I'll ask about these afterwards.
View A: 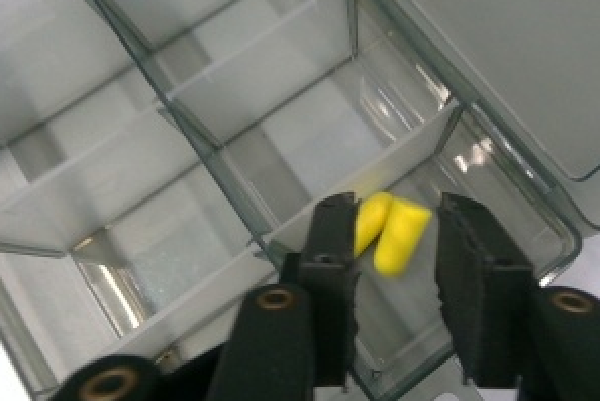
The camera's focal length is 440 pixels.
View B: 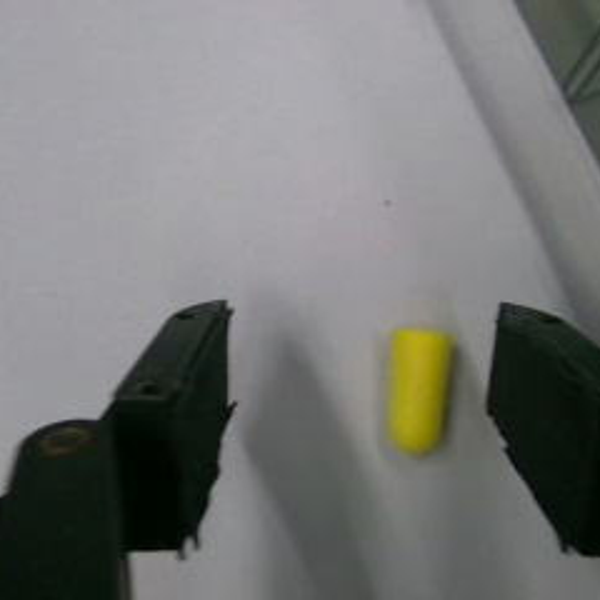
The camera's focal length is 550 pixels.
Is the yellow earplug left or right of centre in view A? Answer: right
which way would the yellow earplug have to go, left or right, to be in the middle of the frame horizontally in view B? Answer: left
